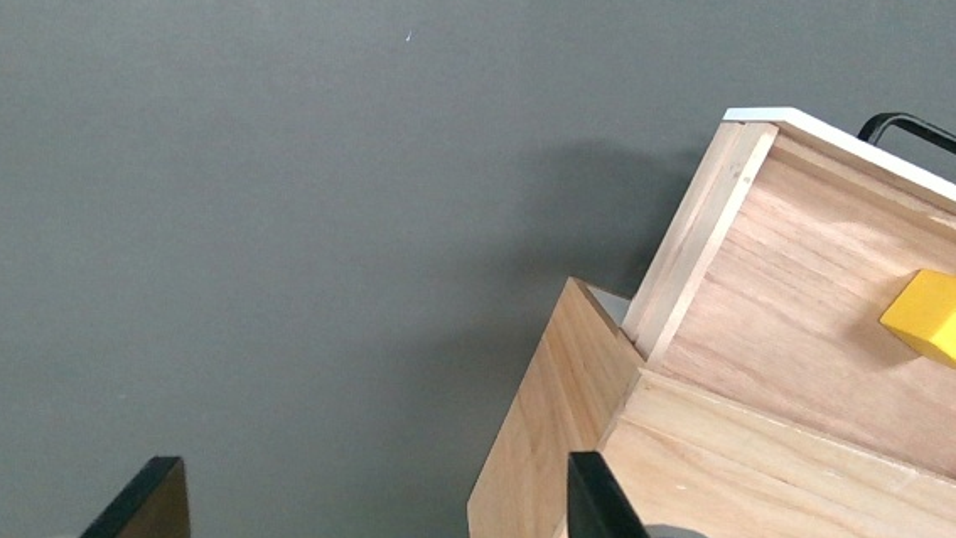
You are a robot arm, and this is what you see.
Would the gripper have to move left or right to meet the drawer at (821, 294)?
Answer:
right
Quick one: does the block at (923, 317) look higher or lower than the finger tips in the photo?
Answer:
higher
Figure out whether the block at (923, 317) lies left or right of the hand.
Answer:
right
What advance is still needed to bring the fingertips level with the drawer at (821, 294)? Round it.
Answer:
around 30 centimetres
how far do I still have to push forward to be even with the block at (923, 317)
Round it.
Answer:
around 27 centimetres
